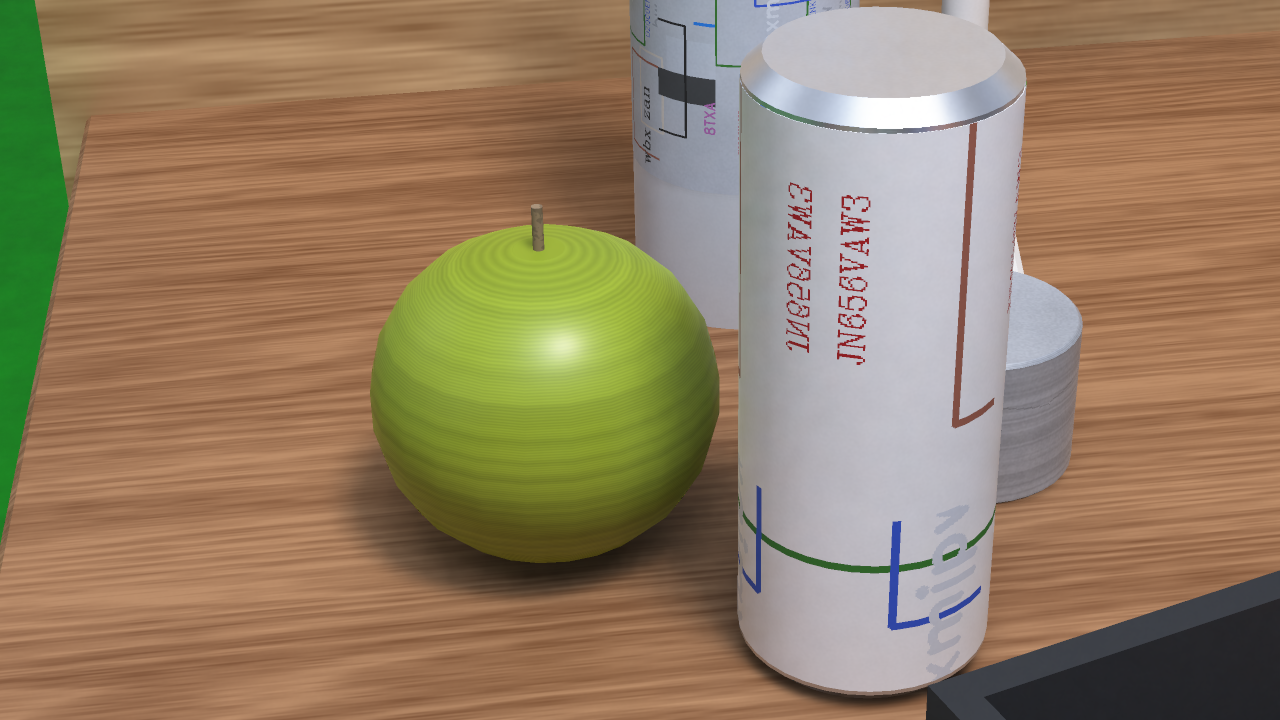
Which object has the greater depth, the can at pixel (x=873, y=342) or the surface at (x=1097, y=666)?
can at pixel (x=873, y=342)
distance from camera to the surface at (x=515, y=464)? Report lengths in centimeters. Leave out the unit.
45.9
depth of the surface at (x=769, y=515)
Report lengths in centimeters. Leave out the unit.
44.0
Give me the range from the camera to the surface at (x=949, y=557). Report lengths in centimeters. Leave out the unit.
43.8
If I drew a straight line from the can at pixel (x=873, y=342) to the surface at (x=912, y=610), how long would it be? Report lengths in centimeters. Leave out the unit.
6.3
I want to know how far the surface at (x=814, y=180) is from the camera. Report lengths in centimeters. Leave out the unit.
39.6
